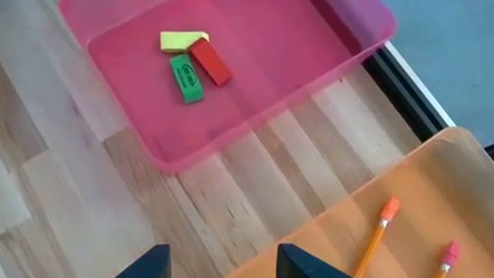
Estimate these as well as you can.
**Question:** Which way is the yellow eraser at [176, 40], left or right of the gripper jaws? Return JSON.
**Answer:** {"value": "left"}

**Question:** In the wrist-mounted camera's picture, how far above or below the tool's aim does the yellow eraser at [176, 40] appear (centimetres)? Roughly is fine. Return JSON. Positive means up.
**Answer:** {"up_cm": 6}

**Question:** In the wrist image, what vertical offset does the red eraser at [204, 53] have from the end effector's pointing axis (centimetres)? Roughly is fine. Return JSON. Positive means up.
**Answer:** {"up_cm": 4}

